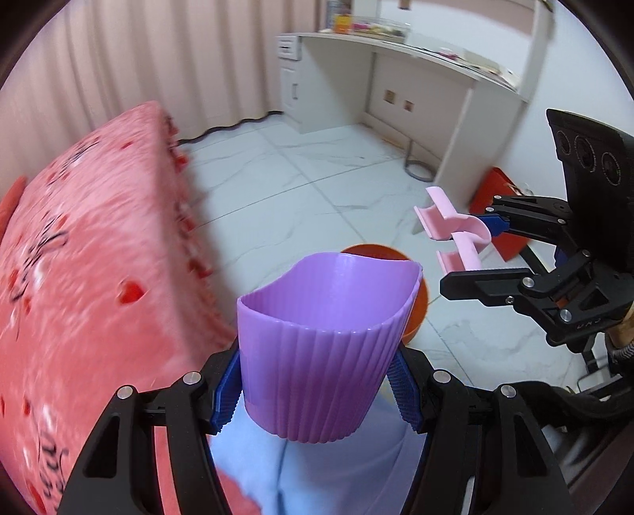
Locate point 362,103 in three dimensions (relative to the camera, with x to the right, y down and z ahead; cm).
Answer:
(35.2, -123.3, 144.4)

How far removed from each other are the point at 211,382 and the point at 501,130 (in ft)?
3.884

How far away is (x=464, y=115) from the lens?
50.8 centimetres

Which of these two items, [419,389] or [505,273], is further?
[505,273]

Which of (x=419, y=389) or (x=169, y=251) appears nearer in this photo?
(x=419, y=389)

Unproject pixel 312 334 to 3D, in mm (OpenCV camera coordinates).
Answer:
(0, 16, 63)

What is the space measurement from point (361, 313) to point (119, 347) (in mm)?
294

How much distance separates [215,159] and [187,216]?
864 millimetres

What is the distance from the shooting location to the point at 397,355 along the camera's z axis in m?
0.088

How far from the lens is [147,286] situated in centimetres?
28.5

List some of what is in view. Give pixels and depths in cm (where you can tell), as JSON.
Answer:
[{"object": "ribbed purple cup", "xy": [325, 348], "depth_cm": 6.4}, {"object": "bed", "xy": [91, 277]}, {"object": "orange bin", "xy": [416, 305]}]

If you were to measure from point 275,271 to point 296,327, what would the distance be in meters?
0.832

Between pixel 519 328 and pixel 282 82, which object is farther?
pixel 282 82

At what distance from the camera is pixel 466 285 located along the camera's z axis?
0.109 metres

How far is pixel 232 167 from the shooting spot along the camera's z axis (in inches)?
48.81

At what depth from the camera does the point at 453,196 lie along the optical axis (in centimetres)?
91.0

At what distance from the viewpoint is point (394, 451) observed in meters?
0.170

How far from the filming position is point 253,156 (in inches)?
51.08
